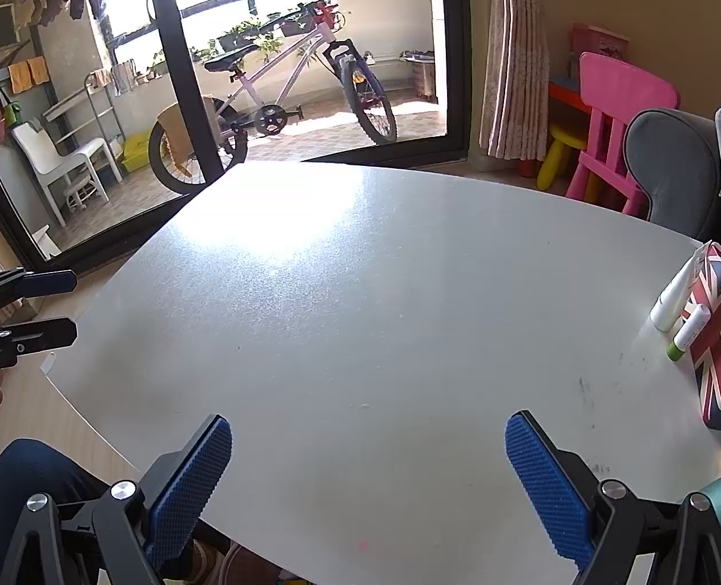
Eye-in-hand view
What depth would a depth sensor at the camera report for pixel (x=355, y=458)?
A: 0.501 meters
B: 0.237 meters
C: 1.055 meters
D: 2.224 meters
B
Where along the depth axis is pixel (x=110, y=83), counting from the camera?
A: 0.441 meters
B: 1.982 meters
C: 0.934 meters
B
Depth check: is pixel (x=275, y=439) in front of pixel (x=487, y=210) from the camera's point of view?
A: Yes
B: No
A
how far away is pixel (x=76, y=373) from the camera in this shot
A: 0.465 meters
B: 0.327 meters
B
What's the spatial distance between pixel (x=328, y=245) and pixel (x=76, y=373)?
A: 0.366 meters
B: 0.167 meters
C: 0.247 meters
A
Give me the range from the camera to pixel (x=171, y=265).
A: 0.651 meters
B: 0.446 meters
B
